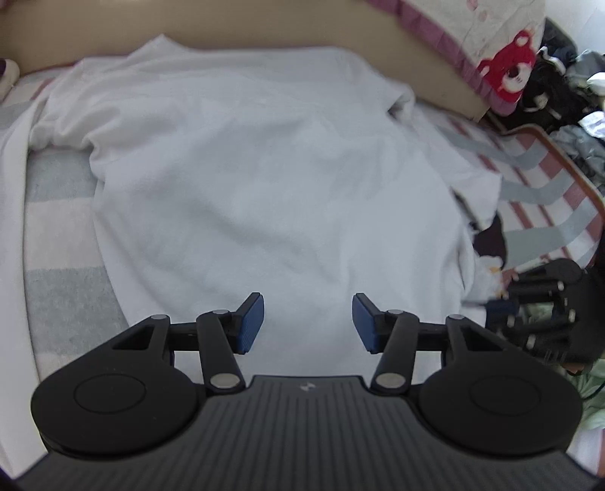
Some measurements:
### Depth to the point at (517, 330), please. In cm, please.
about 17.2cm

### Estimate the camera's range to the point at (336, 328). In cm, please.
about 18.0cm

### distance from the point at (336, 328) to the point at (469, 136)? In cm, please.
about 64.0cm

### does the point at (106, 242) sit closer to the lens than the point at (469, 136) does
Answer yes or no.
yes

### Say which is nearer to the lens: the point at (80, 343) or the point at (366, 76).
the point at (80, 343)

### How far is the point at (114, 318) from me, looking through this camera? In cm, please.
about 14.7cm

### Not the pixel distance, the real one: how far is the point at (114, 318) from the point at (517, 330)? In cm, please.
about 29.7cm

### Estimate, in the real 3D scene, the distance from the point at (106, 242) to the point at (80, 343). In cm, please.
about 7.7cm

